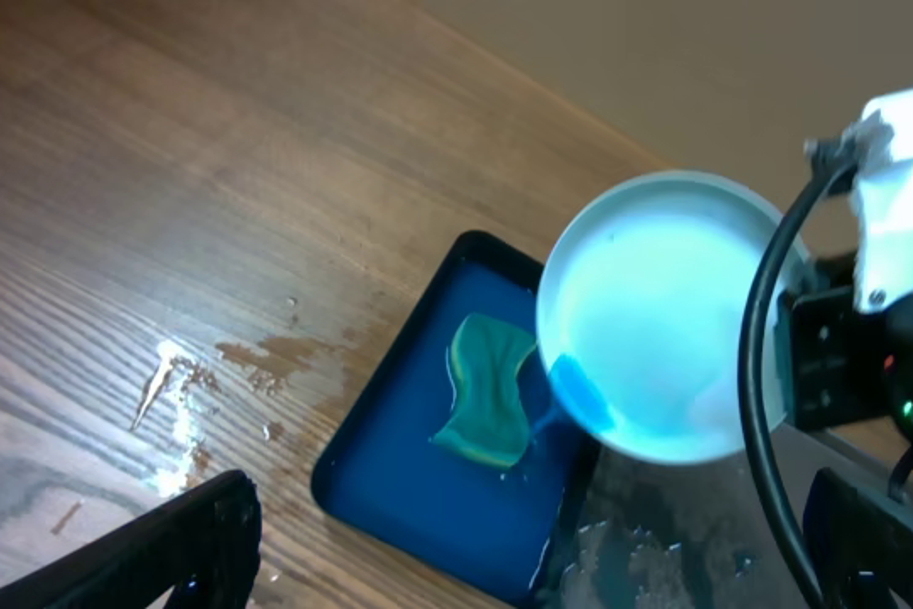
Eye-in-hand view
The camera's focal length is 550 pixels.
the blue tray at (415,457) distance (gripper tips):
343 mm.
forward distance from the gripper tips along the gripper's pointing direction to the teal sponge:
288 mm.
distance from fingertips to the tilted white plate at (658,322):
247 mm.
